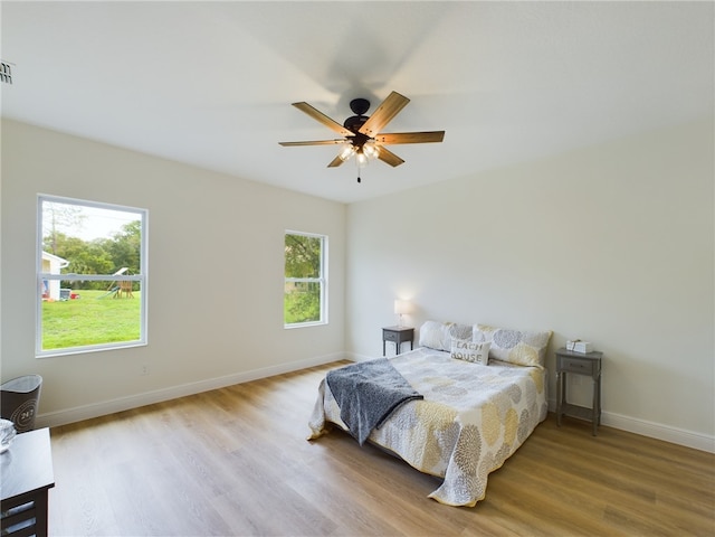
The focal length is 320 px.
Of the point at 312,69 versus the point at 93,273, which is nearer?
the point at 312,69

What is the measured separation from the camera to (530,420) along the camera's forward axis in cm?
292

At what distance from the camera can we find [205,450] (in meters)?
2.65

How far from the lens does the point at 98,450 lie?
2.61 metres

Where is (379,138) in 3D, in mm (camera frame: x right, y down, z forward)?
(165, -986, 2426)

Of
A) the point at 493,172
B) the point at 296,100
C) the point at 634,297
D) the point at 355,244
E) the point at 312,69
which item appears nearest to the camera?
the point at 312,69

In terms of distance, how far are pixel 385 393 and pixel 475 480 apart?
0.81m

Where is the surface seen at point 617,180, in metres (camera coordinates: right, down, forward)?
(2.55, -0.86, 3.14)

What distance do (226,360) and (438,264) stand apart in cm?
315

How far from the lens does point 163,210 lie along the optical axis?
147 inches

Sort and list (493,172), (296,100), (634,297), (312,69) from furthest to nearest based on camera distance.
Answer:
(493,172)
(634,297)
(296,100)
(312,69)

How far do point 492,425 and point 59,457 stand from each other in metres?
3.32

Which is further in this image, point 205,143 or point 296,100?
point 205,143

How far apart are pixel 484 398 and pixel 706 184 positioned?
2.67 meters

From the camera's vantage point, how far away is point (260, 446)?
2.70 m

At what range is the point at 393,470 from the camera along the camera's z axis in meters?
2.40

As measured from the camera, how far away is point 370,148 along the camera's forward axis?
98.6 inches

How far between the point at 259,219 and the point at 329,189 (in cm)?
112

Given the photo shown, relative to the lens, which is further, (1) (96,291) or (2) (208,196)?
(2) (208,196)

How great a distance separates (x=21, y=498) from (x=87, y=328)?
2367 mm

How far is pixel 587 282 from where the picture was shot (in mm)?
3295

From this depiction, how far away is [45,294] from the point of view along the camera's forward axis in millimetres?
3070

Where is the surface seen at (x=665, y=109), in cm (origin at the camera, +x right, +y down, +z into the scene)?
(247, -128, 257)
